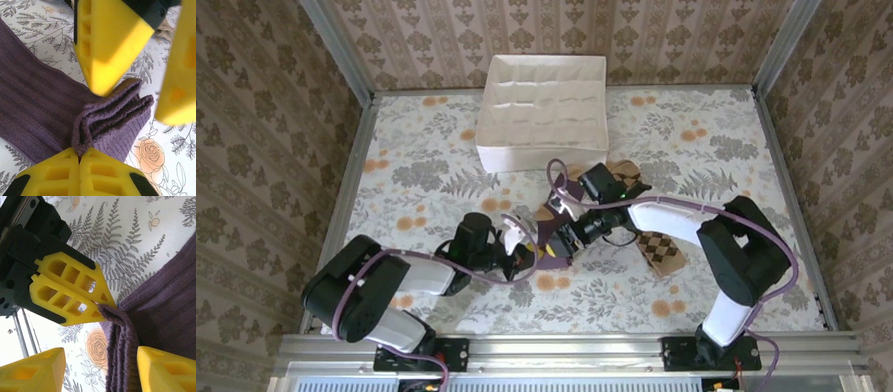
> What's the distance from the claw tips to the dark purple sock near (26, 102)?
63 mm
